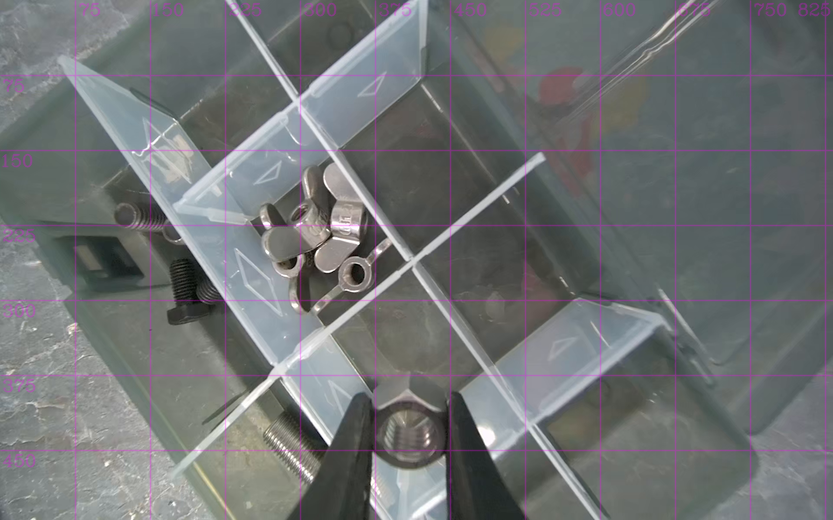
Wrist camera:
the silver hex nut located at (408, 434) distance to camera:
9 centimetres
